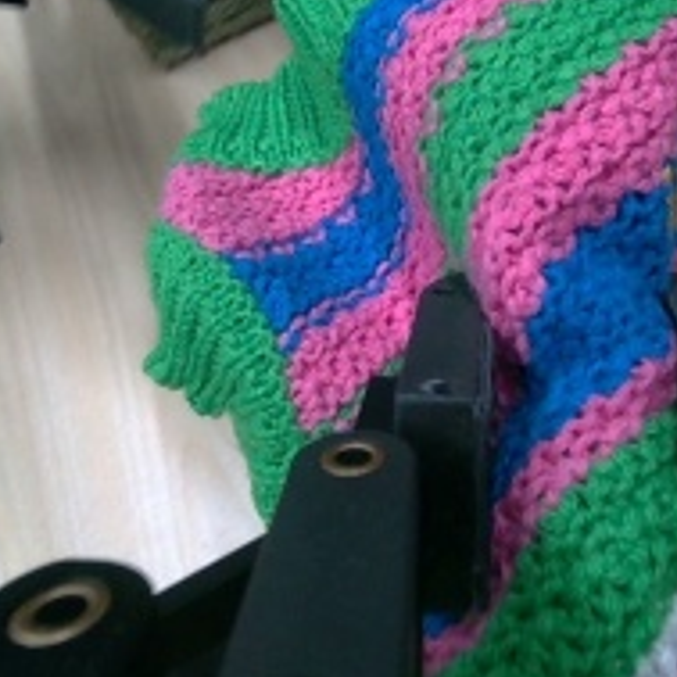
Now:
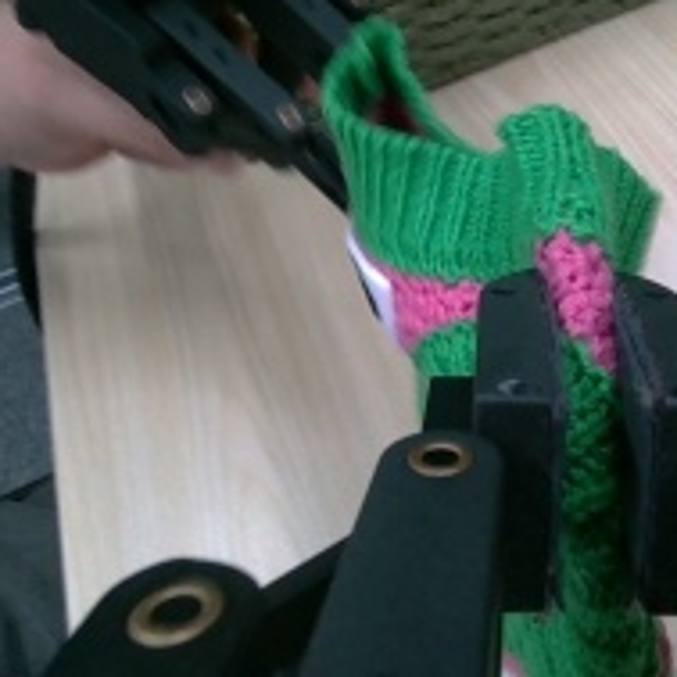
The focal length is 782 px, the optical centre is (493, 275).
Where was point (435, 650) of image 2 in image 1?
on the gripper
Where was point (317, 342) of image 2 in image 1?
hidden
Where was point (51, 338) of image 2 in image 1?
out of view
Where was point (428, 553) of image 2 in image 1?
on the gripper
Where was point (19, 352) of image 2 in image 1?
out of view
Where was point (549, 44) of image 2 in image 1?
out of view
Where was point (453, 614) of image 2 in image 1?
on the gripper
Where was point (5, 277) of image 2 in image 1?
out of view
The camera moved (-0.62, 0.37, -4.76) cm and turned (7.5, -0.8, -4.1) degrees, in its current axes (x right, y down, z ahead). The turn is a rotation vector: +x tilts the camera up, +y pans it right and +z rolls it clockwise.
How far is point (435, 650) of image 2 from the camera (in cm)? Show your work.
Same point in image 1: it moves with the camera, so can't triangulate
Depth ≈ 4.8 cm
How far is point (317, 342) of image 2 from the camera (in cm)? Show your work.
Same point in image 1: hidden, so can't triangulate
Depth ≈ 31.0 cm
